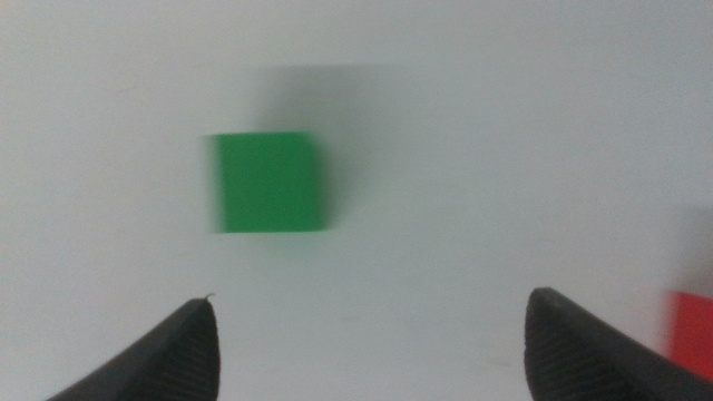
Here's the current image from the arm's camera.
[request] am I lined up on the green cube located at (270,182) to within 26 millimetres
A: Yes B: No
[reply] B: No
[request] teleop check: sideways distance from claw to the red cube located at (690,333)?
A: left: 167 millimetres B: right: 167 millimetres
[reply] B: right: 167 millimetres
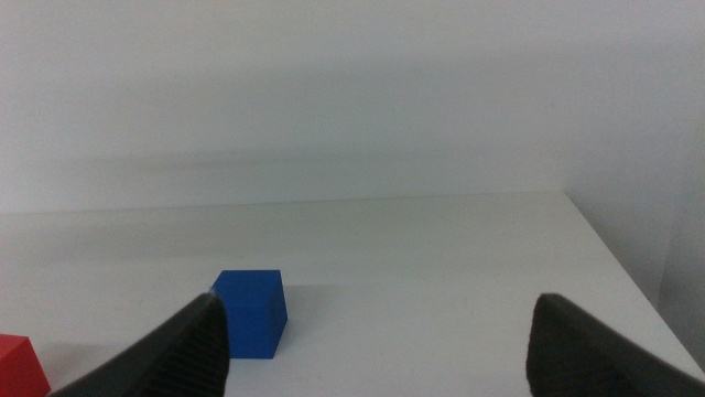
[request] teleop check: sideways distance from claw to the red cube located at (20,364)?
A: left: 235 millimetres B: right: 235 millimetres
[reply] A: left: 235 millimetres
